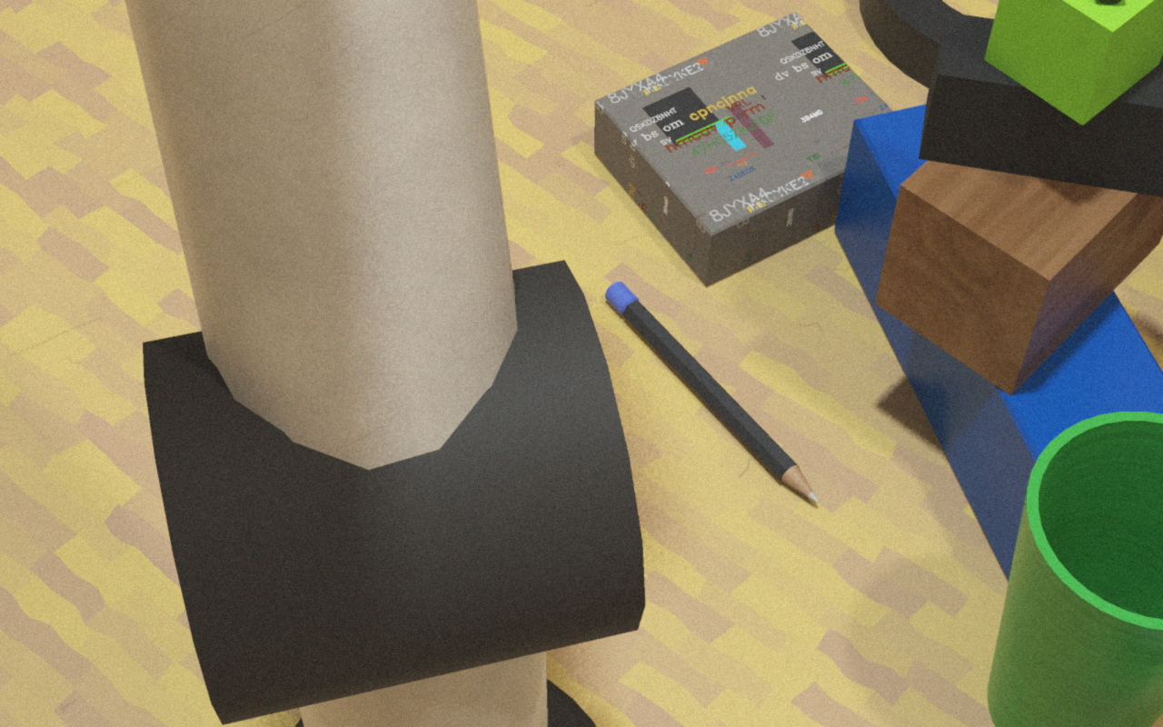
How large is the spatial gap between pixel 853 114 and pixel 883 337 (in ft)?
0.27

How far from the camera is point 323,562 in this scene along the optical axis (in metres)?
0.32

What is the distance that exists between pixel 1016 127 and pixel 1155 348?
156mm

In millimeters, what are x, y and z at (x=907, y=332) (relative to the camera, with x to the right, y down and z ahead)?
(109, -10, 611)

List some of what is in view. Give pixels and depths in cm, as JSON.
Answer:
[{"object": "block", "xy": [1008, 262], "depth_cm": 50.8}, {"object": "box", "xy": [738, 144], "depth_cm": 64.6}]

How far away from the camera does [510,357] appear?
1.095 feet

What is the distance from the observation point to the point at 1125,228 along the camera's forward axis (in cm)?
53.2

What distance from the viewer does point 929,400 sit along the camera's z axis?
0.60 meters

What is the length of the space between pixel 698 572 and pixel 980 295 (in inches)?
5.00

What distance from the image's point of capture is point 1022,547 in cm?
47.4

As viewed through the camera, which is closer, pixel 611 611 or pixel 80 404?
pixel 611 611

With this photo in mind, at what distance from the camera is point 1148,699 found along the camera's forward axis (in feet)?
1.59

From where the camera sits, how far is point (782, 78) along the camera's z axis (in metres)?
0.67

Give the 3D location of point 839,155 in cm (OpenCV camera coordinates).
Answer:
(9.1, -7.3, 64.3)

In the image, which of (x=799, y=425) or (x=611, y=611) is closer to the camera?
(x=611, y=611)

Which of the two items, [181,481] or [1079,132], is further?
[1079,132]

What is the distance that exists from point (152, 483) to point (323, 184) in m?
0.32

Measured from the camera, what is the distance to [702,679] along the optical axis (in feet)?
1.82
